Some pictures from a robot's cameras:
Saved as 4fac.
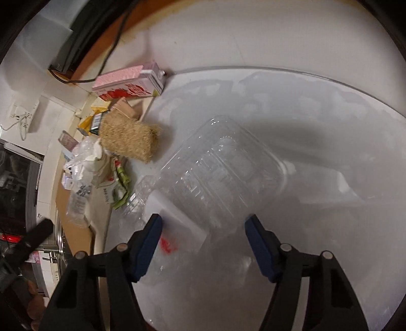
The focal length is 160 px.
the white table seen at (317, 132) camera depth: 12 cm
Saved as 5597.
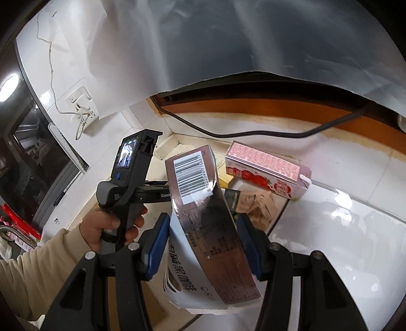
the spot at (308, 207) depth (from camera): 21 cm
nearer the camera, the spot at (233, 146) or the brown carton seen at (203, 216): The brown carton seen at (203, 216)
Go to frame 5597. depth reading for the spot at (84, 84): 36 cm
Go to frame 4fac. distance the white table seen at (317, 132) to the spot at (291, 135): 3 cm
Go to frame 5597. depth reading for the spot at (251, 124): 24 cm
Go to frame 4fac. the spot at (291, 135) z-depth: 13 cm
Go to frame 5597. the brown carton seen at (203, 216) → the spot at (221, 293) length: 7 cm
